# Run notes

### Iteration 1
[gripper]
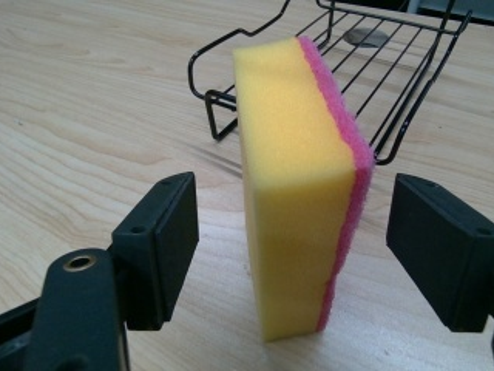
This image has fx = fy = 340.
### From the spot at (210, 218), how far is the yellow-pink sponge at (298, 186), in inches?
5.2 inches

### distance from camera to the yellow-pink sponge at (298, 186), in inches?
3.1 inches

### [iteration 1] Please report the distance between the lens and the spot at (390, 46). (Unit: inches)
13.3 inches

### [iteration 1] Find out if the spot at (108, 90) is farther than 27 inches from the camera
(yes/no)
No


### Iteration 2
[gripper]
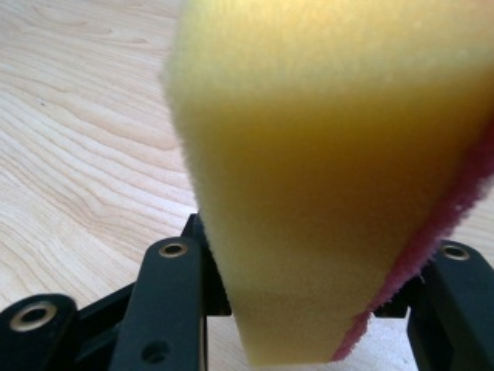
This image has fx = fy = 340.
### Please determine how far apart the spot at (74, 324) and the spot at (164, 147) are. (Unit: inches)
7.3 inches

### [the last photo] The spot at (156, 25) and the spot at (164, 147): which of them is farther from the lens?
The spot at (156, 25)

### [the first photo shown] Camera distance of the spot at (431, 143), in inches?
9.3 inches


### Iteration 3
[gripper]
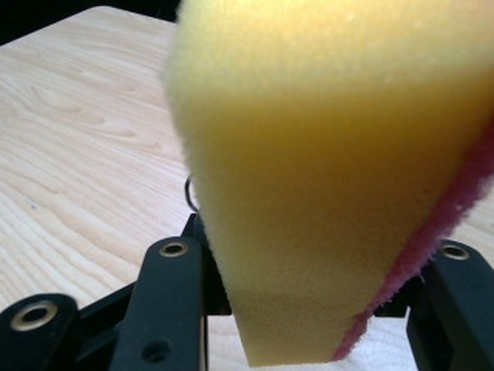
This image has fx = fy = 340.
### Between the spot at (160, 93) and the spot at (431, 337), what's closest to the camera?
The spot at (431, 337)

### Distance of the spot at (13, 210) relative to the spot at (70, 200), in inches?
1.9 inches

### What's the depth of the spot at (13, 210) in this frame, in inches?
12.0 inches

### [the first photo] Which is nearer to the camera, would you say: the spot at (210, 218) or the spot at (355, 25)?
The spot at (210, 218)

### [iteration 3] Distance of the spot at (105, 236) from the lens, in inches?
10.9 inches


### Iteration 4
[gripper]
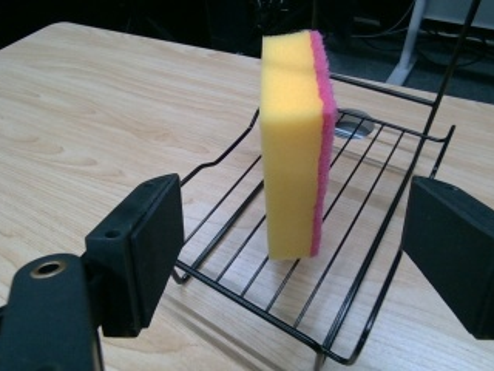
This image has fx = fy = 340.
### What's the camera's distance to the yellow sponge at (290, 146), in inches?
5.3 inches

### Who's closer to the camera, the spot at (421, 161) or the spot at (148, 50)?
The spot at (421, 161)

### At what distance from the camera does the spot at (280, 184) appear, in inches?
6.0 inches

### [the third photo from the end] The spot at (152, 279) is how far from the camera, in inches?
2.7 inches

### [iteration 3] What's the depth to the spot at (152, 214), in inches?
11.4 inches


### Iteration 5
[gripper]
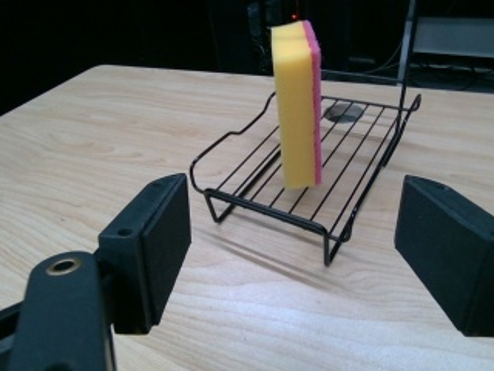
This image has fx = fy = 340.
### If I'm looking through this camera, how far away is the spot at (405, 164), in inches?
12.7 inches


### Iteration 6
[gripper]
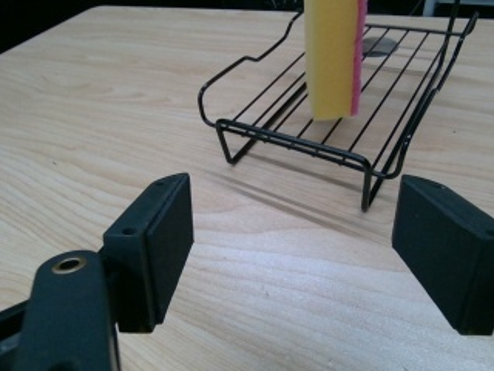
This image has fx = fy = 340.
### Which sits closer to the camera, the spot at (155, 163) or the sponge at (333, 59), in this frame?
The sponge at (333, 59)

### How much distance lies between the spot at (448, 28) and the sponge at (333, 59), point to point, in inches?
6.5 inches

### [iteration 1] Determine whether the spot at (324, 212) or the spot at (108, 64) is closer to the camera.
The spot at (324, 212)

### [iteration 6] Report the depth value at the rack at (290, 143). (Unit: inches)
8.2 inches

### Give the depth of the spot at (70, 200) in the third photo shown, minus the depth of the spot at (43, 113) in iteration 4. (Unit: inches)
-4.1 inches

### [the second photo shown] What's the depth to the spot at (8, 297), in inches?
7.0 inches

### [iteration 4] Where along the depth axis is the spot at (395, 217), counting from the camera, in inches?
10.1 inches

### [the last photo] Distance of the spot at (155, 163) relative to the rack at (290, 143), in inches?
5.0 inches

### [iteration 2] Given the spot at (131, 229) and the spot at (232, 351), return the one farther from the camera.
The spot at (131, 229)

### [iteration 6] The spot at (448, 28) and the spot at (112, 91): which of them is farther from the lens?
The spot at (112, 91)

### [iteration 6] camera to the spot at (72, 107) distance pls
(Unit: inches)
15.0 inches

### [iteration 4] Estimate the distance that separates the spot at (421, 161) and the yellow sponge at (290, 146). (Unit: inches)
8.3 inches

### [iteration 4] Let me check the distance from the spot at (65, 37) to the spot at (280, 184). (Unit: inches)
22.0 inches

